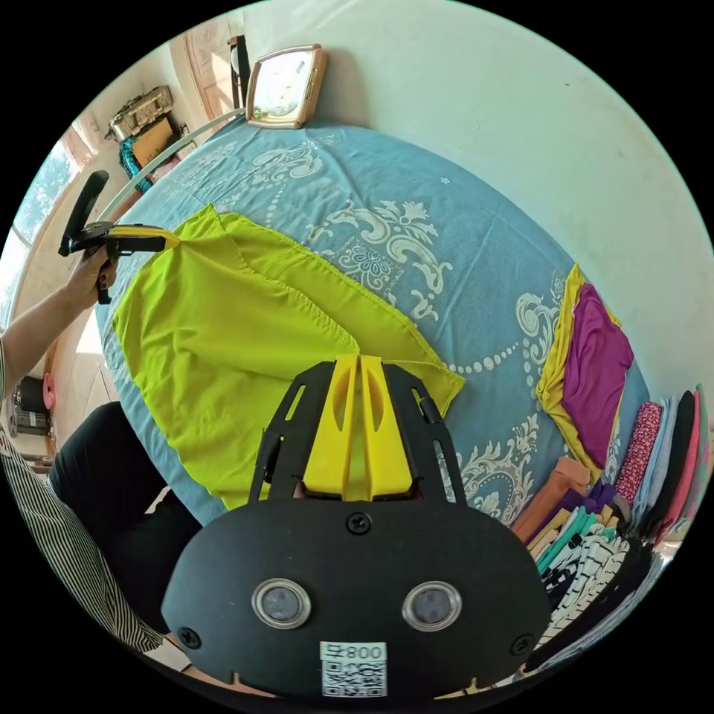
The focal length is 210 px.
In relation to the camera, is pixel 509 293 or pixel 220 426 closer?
pixel 220 426

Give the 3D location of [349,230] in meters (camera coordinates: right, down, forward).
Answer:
(-0.022, -0.276, 0.389)

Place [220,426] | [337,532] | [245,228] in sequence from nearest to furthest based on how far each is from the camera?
1. [337,532]
2. [220,426]
3. [245,228]

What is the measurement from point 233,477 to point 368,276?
1.408ft

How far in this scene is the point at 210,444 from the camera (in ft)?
0.942

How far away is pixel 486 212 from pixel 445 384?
48.7 cm

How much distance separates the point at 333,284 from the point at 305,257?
86 millimetres

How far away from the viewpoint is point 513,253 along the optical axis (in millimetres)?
391

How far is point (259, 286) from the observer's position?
12.79 inches

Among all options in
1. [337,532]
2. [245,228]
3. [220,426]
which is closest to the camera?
[337,532]

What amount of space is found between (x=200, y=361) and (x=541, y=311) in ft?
2.359

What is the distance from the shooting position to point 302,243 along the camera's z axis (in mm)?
379

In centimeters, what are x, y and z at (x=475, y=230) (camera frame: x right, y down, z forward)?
(27.9, -31.5, 39.7)

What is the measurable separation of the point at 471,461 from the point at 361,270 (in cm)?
39.8

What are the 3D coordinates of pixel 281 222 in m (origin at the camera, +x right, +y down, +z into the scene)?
(-0.178, -0.318, 0.393)

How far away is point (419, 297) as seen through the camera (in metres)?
0.365

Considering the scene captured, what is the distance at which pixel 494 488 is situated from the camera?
295 millimetres

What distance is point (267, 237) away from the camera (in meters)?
0.370

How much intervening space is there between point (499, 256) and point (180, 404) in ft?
2.408

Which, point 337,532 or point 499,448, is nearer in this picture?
point 337,532

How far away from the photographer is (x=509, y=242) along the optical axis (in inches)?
15.60

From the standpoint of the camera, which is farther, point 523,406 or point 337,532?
point 523,406

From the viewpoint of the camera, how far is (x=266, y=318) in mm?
324
